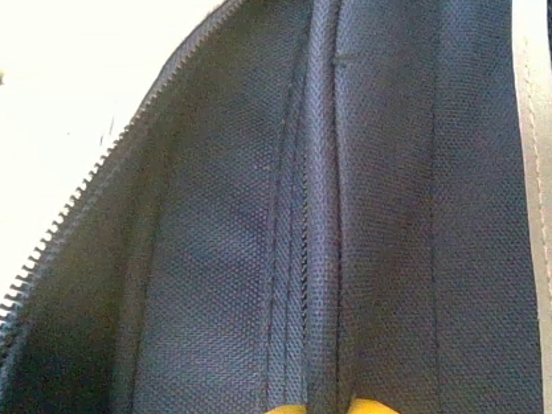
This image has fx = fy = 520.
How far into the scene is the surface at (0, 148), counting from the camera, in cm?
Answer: 70.2 centimetres
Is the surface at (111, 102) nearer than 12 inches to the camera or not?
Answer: No
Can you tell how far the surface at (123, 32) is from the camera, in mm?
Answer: 626 millimetres
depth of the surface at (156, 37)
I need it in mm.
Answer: 586 millimetres
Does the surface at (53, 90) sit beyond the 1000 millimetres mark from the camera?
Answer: No
